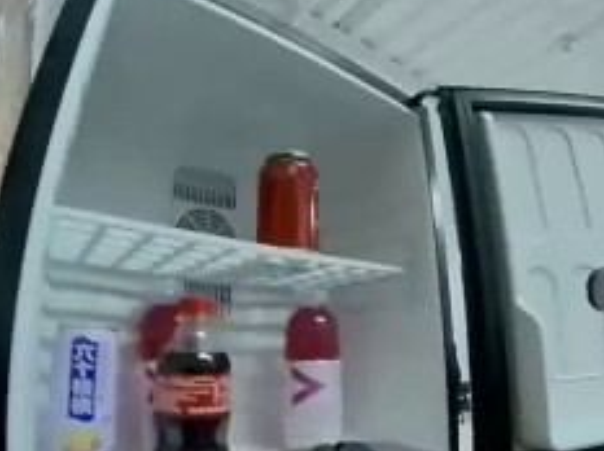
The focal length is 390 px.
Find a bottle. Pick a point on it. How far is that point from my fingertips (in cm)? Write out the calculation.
Where the fingertips would meet: pixel (350, 425), depth ~ 11.0 cm
Bottle: pixel (195, 374), depth ~ 27.5 cm
Ahead = object depth - fingertip depth = 27.5 - 11.0 = 16.5 cm
Right of the fingertips ~ -10.3 cm
Down from the fingertips ~ 4.2 cm
Straight-line distance = sqrt(ahead**2 + right**2 + down**2) = sqrt(16.5**2 + (-10.3)**2 + 4.2**2) = 19.9 cm
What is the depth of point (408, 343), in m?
0.43
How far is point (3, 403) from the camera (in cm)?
15.5
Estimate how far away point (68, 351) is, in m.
0.25
